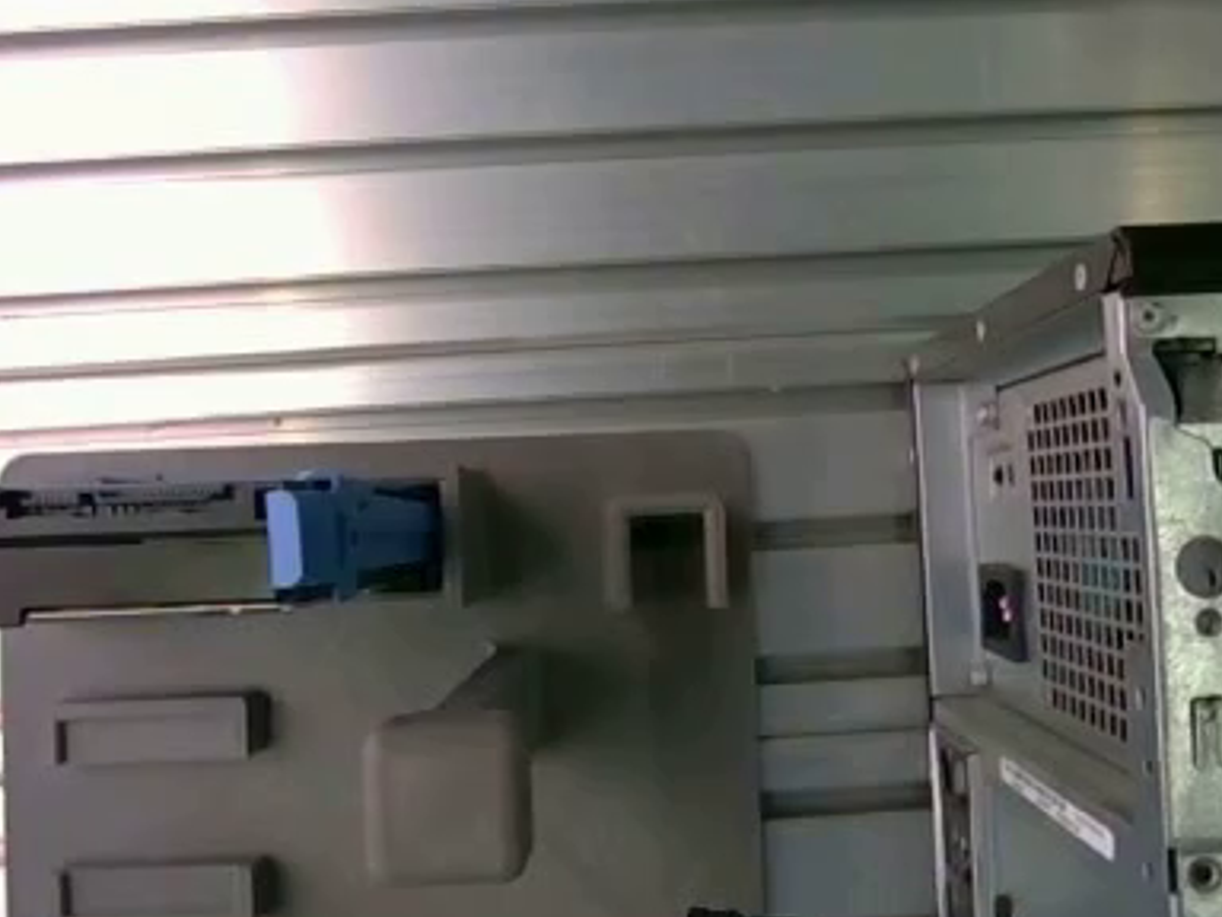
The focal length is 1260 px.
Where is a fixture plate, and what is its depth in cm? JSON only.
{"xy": [386, 807], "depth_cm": 22.6}
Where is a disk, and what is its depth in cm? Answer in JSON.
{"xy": [68, 546], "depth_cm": 21.7}
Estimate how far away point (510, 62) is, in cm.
37.7
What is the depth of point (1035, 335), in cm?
26.5
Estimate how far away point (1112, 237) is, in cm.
20.9
